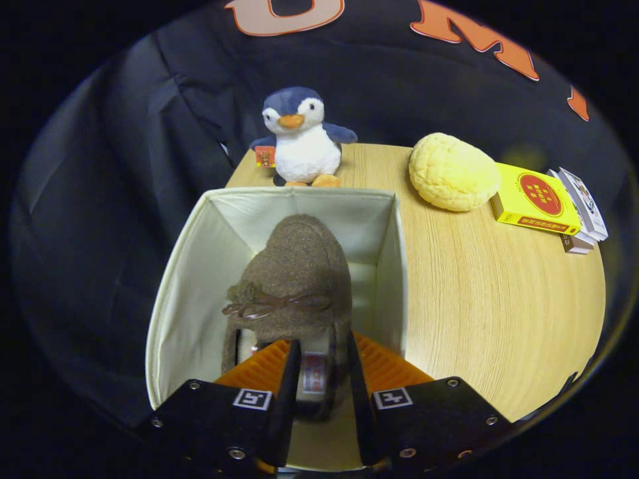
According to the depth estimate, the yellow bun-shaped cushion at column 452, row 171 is 27.3 cm from the camera.
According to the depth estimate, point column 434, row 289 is 28.6 cm from the camera.
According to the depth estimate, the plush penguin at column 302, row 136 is 31.8 cm from the camera.
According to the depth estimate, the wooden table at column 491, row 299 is 25.9 cm from the camera.
